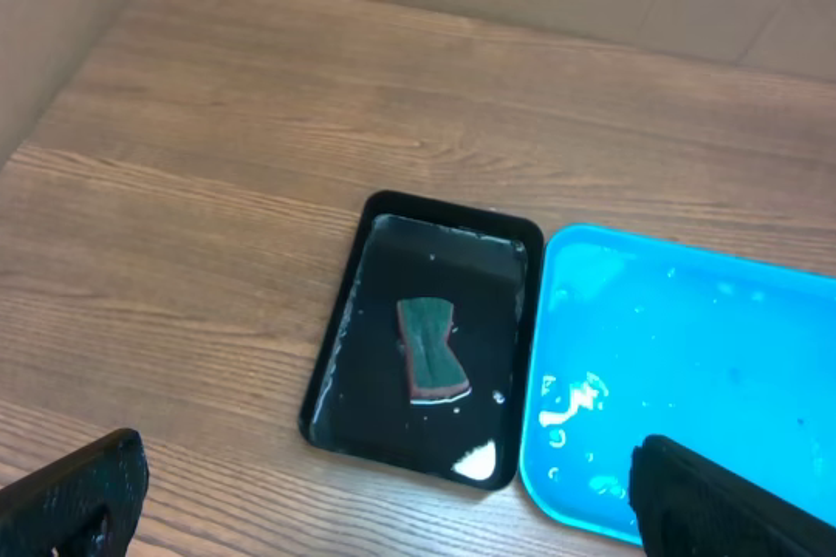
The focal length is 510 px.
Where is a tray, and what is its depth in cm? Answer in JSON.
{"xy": [760, 372], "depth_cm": 48.6}
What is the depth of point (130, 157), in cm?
58.6
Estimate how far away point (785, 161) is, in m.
0.614
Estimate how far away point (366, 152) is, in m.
0.600
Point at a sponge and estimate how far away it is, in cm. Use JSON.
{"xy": [429, 351], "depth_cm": 47.6}
